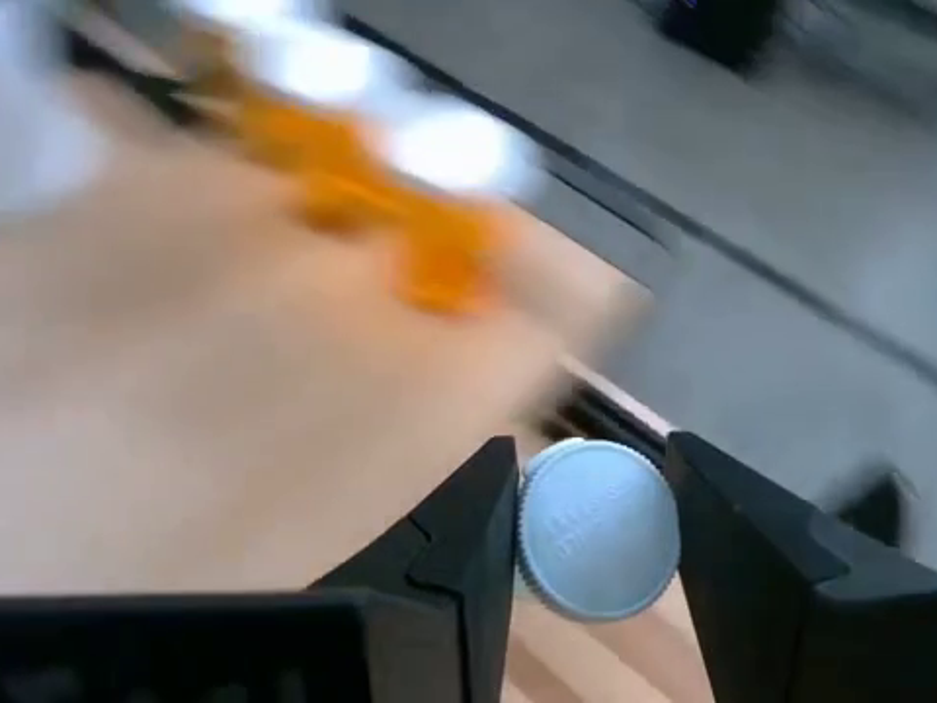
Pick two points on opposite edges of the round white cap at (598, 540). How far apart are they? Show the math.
Physical size ≈ 2.6 cm
Edges: (598, 442), (598, 620)
Apparent size = 620 - 442 = 178 px
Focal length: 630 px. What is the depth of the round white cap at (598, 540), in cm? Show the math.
Distance = focal length * physical size / apparent size = 630 * 2.6 / 178 = 9.2 cm
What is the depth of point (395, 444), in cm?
21.1
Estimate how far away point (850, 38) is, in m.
2.718
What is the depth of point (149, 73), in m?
0.514
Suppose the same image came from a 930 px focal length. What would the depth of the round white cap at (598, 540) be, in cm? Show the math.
Distance = focal length * physical size / apparent size = 930 * 2.6 / 178 = 13.6 cm
